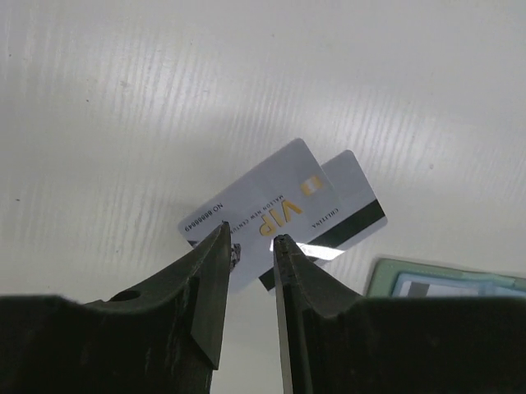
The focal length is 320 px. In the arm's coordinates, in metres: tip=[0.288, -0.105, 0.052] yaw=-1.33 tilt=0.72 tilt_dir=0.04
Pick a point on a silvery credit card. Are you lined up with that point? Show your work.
Silvery credit card: at (285, 196)
Going straight down, the gripper lands at: (243, 223)
Offset right in the picture ≈ 0.023 m
Offset up in the picture ≈ 0.015 m
Picture right, in the arm's axes = (cos(yaw), sin(yaw)) = (cos(-1.33), sin(-1.33)) = (0.238, -0.971)
Picture up, in the arm's axes = (-sin(yaw), cos(yaw)) = (0.971, 0.238)
Move = offset right × picture right + offset up × picture up = 0.023 × (0.238, -0.971) + 0.015 × (0.971, 0.238) = (0.020, -0.019) m
Goal = tip + move = (0.288, -0.105) + (0.020, -0.019) = (0.308, -0.124) m
Distance to move = √(0.020² + (-0.019)²) = 0.028 m
Lined up (within 0.02 m)? 0.028 ≥ 0.02, so no
